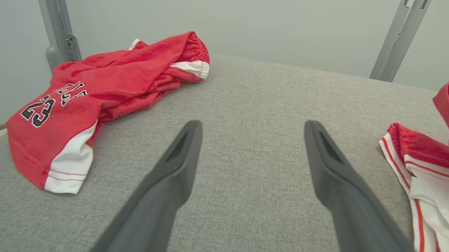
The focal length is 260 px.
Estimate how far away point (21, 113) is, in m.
0.257
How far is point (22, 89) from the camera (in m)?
0.635
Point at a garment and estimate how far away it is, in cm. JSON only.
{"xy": [106, 86], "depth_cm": 28.0}
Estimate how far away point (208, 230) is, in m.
0.203
